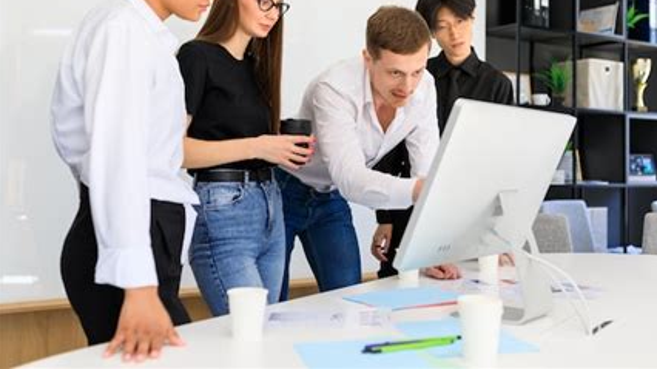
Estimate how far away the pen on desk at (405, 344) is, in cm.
107.4
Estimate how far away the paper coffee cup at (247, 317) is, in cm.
108.4
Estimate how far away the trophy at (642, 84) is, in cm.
472.3
